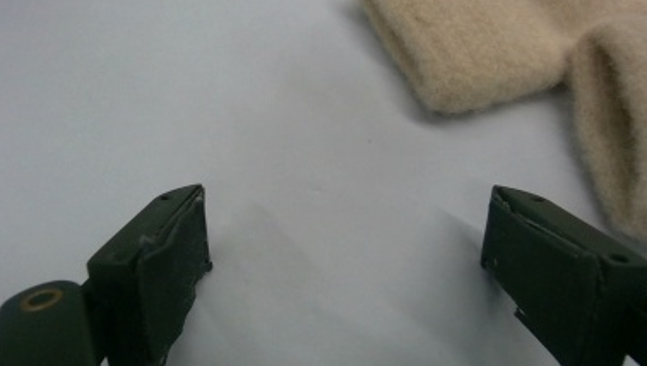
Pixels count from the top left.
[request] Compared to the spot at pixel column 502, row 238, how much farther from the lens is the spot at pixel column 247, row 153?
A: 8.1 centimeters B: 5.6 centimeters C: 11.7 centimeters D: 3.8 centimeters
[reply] D
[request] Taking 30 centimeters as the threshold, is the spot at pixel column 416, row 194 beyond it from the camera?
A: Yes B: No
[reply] B
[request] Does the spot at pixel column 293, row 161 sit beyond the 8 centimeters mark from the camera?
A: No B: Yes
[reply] B
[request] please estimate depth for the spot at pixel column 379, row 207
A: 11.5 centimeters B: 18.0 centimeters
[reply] A
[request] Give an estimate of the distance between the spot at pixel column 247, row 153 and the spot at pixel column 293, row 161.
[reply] 1.6 centimeters.
